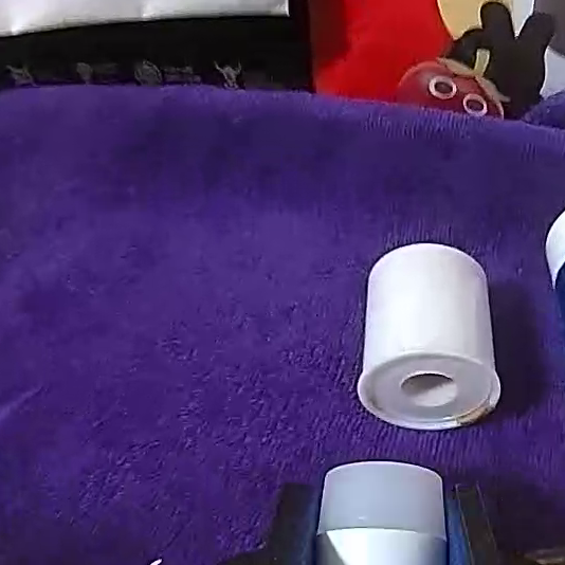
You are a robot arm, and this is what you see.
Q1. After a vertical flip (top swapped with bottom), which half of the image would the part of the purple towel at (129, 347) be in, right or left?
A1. left

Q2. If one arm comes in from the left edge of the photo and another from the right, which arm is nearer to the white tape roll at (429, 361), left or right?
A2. right

